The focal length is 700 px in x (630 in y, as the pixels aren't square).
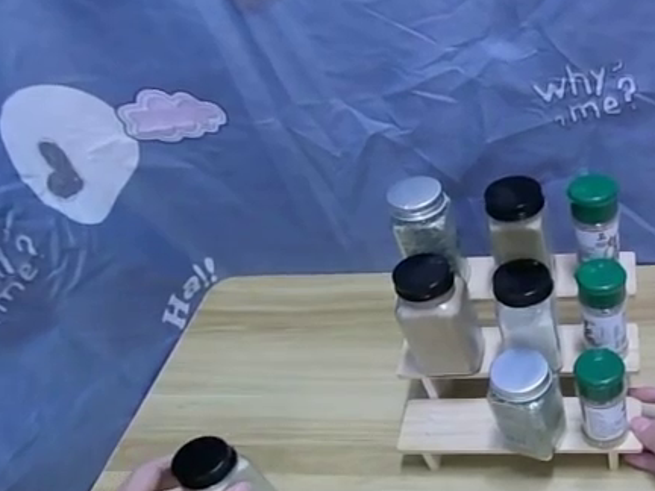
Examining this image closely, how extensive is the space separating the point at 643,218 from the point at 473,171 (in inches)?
7.02

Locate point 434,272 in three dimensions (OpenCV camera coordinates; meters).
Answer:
(0.076, 0.020, 0.507)

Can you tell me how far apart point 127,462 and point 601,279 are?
1.543ft

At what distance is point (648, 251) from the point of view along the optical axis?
0.68m

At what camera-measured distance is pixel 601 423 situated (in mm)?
470

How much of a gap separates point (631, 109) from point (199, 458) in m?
0.47

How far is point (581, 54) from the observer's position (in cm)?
56.2

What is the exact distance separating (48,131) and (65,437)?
0.28 meters

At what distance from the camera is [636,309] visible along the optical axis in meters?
0.64

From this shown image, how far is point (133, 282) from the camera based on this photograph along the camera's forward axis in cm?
75.8

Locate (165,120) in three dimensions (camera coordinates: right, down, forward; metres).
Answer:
(-0.132, -0.119, 0.704)

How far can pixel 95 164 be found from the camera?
0.71 meters

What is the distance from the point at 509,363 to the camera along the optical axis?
0.49 meters

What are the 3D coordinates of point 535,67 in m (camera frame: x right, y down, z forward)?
(0.171, -0.167, 0.584)

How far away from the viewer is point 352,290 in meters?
0.79

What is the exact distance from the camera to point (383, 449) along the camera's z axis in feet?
2.01
